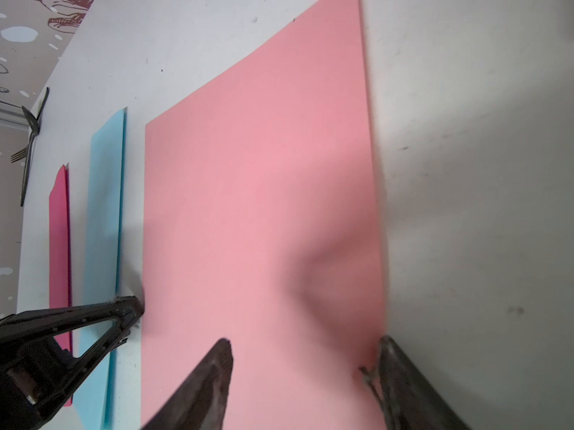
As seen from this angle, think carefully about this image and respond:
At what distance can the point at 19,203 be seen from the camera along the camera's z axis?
0.619 meters

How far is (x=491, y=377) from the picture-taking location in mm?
76

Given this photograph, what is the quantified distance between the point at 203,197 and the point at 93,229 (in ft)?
0.685

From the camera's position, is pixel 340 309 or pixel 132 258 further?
pixel 132 258

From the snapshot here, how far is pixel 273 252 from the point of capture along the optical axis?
0.133 metres

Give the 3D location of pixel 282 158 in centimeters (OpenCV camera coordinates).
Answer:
(-0.2, -2.9, 13.2)

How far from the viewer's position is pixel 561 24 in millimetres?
69

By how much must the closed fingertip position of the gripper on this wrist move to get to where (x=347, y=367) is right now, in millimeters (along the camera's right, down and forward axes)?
(16, 13, 11)

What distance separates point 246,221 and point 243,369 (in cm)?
8.0

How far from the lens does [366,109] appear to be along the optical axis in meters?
0.106

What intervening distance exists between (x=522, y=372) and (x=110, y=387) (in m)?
0.317

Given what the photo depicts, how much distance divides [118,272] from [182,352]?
12.2 centimetres

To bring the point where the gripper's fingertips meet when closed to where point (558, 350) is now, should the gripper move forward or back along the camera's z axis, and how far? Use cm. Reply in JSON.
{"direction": "back", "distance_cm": 2.8}

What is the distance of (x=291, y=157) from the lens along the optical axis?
0.129 metres

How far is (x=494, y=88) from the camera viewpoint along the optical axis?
0.258 ft

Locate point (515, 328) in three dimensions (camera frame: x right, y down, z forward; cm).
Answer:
(7.3, 3.4, 7.3)

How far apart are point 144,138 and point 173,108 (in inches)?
2.02

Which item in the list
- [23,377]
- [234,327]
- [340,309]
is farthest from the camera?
[23,377]

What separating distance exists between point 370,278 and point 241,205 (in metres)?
0.085

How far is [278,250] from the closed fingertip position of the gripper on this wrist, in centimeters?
5.1

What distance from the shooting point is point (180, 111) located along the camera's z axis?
0.199 metres

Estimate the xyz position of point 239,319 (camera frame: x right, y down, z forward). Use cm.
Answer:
(-2.7, 5.7, 14.5)

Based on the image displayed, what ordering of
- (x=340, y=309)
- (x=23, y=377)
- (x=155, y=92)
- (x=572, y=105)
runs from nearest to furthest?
(x=572, y=105) < (x=340, y=309) < (x=23, y=377) < (x=155, y=92)

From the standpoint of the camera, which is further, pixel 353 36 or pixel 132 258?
pixel 132 258

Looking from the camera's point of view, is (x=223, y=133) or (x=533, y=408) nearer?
(x=533, y=408)

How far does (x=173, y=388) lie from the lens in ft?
0.599

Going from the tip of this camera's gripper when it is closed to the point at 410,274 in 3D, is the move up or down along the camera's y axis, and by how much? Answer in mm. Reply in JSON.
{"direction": "up", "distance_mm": 28}
